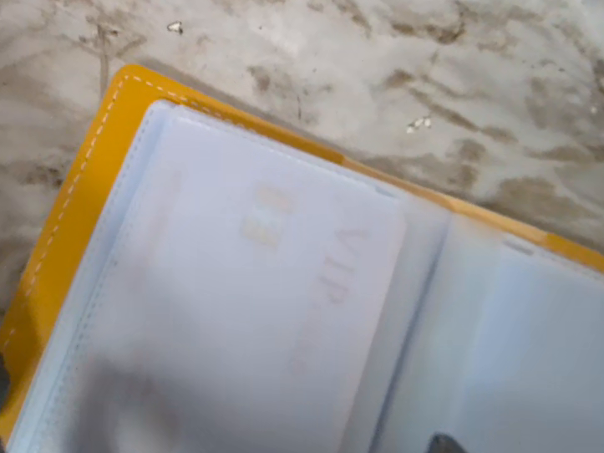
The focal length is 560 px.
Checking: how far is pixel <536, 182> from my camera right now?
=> 0.137 metres.
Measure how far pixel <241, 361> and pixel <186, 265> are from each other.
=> 0.021 metres.
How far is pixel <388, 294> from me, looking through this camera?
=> 0.120 metres.
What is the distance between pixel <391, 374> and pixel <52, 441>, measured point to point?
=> 0.069 metres.
